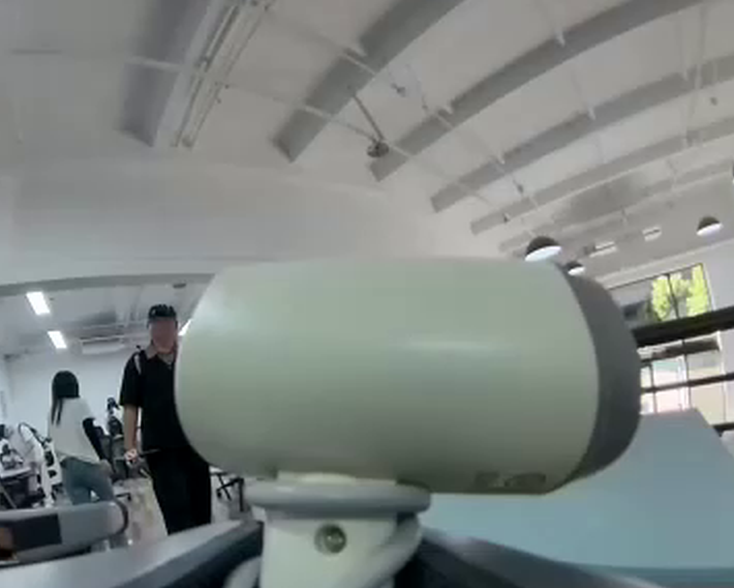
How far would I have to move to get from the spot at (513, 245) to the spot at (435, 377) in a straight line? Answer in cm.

770.5 centimetres

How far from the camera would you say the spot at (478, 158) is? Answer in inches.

182.0 inches

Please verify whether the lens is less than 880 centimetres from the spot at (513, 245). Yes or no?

yes

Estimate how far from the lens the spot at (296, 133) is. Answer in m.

3.258 metres

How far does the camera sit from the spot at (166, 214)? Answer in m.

2.306 metres

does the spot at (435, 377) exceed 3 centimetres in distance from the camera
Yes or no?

yes

